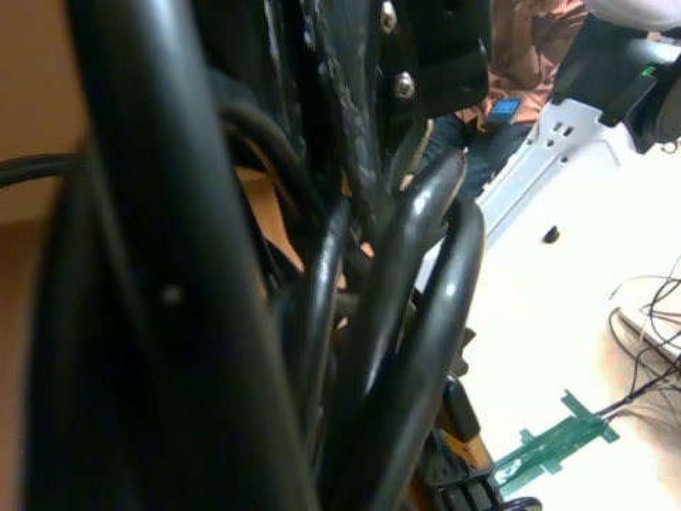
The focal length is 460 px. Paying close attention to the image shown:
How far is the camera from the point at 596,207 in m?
2.19

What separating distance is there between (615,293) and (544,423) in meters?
0.67

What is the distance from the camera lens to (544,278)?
1.87 m

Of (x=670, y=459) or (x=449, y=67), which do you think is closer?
(x=449, y=67)

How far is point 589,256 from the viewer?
1951 millimetres

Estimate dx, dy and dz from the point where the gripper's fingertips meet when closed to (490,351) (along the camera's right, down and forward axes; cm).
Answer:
(51.5, 29.3, 151.8)

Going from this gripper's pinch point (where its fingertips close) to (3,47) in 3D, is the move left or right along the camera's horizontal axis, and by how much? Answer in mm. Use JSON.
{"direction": "left", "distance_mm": 508}

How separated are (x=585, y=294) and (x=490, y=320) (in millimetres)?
389

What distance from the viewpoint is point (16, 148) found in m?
0.76

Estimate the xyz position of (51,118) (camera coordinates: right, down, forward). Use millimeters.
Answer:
(-492, -234, 746)

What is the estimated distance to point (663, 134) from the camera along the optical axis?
1.171ft

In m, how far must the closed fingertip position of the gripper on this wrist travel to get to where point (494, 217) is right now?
0.34

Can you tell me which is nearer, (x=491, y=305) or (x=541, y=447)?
(x=541, y=447)

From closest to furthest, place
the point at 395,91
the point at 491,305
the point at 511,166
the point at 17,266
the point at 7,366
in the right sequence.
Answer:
the point at 395,91 → the point at 511,166 → the point at 7,366 → the point at 17,266 → the point at 491,305

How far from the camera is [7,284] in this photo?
0.70 m

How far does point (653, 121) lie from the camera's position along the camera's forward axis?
345 mm

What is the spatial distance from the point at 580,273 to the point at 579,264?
5.0cm

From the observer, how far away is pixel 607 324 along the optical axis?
1.68m

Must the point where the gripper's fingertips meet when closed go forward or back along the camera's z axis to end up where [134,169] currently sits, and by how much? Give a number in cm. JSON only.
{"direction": "back", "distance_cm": 4.4}

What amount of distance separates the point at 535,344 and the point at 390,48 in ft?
5.49

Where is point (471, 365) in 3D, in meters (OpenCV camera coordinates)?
(0.434, 0.367, 1.571)

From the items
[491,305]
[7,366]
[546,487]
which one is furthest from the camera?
[491,305]

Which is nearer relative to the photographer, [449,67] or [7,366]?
[449,67]

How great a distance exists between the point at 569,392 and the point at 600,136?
1341 millimetres

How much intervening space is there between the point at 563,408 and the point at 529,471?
9.91 inches

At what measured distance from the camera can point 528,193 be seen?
0.38m

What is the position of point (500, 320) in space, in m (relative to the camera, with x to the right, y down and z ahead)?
(0.575, 0.234, 1.716)
